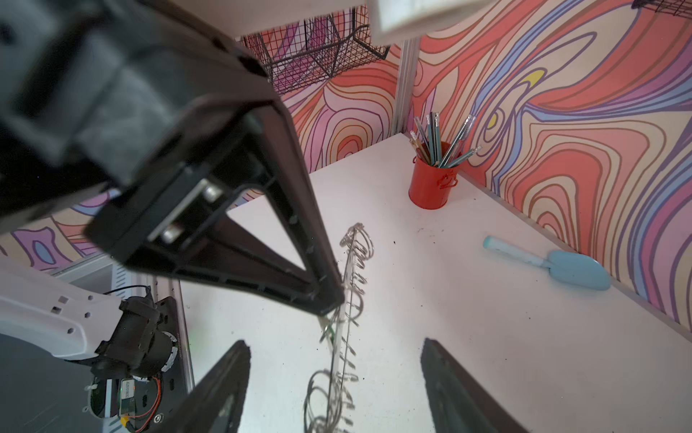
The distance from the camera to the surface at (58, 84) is 38 mm.
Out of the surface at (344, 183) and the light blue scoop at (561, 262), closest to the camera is the light blue scoop at (561, 262).
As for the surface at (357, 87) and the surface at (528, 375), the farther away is the surface at (357, 87).
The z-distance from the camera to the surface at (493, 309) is 425 mm.
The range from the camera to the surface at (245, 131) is 64 mm.
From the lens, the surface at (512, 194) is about 578 mm away.
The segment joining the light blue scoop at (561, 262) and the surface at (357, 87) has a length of 585 mm.
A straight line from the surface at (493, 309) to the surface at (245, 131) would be 506 mm long.
